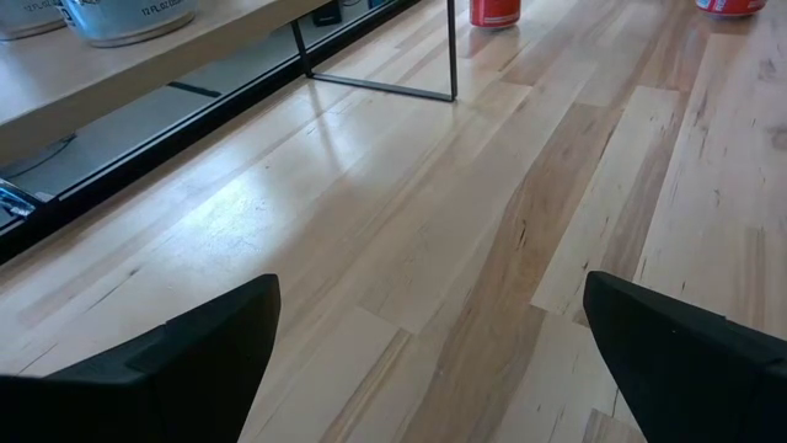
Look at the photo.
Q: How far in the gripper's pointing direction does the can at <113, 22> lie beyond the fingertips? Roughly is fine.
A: ~9 cm
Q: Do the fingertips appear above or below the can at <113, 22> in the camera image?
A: below
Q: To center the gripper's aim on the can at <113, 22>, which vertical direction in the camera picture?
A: up
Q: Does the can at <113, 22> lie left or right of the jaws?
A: left
